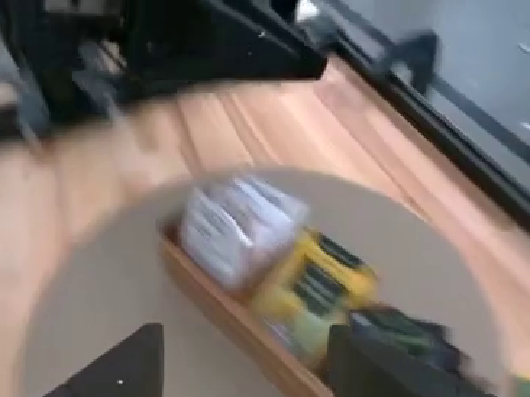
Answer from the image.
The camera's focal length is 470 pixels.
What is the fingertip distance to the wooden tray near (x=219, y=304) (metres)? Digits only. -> 0.241
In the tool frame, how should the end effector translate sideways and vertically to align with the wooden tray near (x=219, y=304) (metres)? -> 0.003 left and 0.095 down
